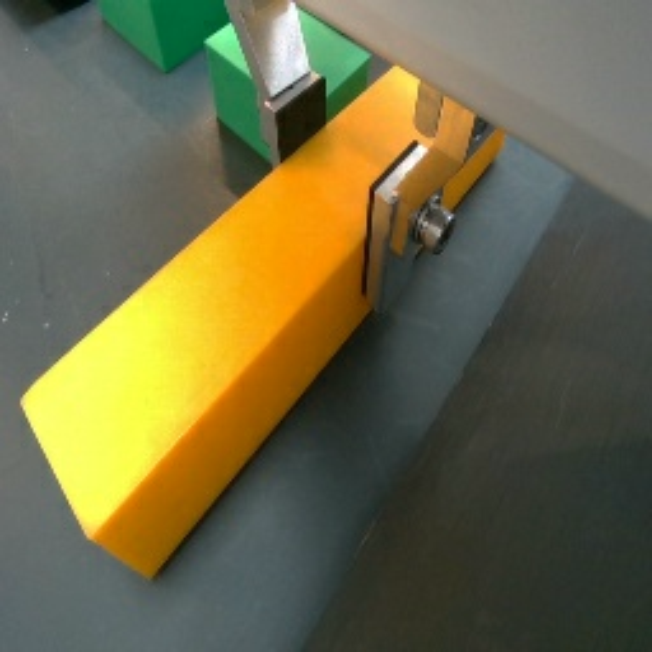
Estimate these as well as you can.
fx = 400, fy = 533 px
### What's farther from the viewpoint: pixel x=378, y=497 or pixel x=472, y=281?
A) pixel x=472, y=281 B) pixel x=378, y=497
A

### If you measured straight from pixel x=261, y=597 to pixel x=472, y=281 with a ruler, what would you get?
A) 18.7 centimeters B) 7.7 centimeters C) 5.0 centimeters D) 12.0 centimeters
D

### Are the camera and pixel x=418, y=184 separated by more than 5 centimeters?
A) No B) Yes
B

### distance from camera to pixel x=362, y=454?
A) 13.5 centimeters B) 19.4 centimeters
A

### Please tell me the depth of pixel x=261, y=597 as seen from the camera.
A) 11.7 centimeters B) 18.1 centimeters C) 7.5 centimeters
A

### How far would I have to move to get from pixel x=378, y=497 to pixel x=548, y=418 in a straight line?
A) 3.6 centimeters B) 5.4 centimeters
B

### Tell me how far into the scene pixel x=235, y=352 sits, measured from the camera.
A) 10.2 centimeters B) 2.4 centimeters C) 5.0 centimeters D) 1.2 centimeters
A

